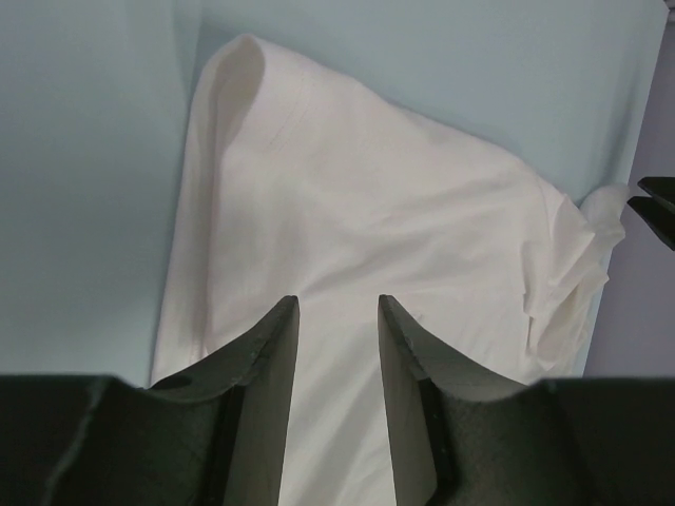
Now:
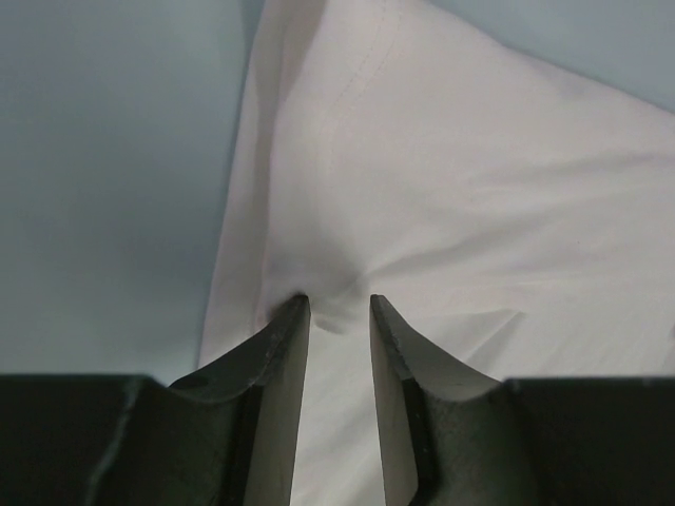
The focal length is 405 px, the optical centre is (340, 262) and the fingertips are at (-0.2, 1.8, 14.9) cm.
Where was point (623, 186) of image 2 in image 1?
[485, 208]
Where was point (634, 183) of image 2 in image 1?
[492, 206]
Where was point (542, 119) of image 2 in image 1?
[421, 158]
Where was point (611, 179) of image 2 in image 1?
[475, 203]
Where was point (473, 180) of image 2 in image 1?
[373, 209]
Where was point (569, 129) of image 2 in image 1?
[440, 165]
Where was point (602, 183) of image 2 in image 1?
[470, 207]
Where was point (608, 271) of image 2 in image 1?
[481, 276]
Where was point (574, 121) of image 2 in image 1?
[444, 160]
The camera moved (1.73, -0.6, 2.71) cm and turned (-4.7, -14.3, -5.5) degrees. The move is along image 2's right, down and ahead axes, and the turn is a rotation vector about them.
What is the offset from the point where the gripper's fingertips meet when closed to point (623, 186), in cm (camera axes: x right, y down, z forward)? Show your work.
In image 1: (485, 208)
Lens distortion: small
Without the rotation = (485, 208) rotated by (4.7, 14.3, 5.5) degrees = (624, 185)
Disparity in x = 624 - 623 = 1 px, too small to triangulate
Depth ≈ 22.0 cm
Right of the camera ≈ 15.6 cm
Down from the camera ≈ -4.3 cm
From the fingertips = (right, down, depth) - fingertips = (15.6, -4.3, 22.0) - (-0.2, 1.8, 14.9) = (15.8, -6.1, 7.1) cm
Between the fingers? no
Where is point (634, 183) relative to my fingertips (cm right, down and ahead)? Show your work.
In image 1: (492, 206)
Lens distortion: small
Without the rotation = (492, 206) rotated by (4.7, 14.3, 5.5) degrees = (633, 184)
Disparity in x = 633 - 634 = -1 px, too small to triangulate
Depth ≈ 22.4 cm
Right of the camera ≈ 16.5 cm
Down from the camera ≈ -4.5 cm
From the fingertips = (right, down, depth) - fingertips = (16.5, -4.5, 22.4) - (-0.2, 1.8, 14.9) = (16.7, -6.3, 7.5) cm
Between the fingers? no
